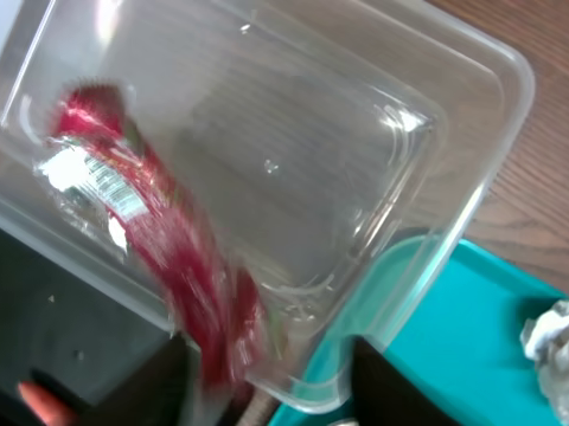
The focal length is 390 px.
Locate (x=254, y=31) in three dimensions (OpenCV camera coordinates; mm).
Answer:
(-22, -131, 275)

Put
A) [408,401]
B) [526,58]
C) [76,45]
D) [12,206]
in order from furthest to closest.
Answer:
1. [76,45]
2. [526,58]
3. [12,206]
4. [408,401]

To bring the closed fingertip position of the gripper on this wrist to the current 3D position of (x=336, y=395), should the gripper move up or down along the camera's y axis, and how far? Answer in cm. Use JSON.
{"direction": "down", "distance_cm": 5.0}

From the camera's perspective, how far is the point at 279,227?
11.16 inches

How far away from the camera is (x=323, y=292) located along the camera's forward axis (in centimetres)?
27.8

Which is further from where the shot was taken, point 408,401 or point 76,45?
point 76,45

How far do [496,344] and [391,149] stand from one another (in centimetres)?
15.4

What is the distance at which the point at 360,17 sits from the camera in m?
0.260

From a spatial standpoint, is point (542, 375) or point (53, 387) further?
point (53, 387)

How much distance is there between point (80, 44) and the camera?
293mm

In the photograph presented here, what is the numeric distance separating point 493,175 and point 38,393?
15.25 inches

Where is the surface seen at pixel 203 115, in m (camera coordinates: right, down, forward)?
(-0.061, -0.073, 0.285)

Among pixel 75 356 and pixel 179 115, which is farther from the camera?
pixel 75 356

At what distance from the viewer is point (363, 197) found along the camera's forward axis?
274mm

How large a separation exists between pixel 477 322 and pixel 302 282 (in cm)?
12.4

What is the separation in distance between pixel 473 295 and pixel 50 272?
32.5 centimetres

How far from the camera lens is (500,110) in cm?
26.5

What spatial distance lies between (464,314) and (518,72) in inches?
6.62

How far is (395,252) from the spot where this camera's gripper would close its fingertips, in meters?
0.187

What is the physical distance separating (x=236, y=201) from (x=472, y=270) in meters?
0.173

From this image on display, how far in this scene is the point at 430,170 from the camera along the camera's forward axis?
0.896 ft

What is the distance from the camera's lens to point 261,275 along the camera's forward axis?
0.286 meters

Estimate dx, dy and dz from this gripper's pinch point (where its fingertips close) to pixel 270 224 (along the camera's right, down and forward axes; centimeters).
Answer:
(-0.6, -2.6, 18.9)

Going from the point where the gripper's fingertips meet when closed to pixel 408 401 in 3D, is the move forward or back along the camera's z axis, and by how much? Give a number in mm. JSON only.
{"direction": "back", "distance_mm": 32}

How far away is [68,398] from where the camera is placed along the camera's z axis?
31.1 cm

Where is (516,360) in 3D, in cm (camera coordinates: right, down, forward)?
(16.0, 10.2, 26.9)

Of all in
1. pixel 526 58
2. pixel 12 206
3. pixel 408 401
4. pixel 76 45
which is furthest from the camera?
pixel 76 45
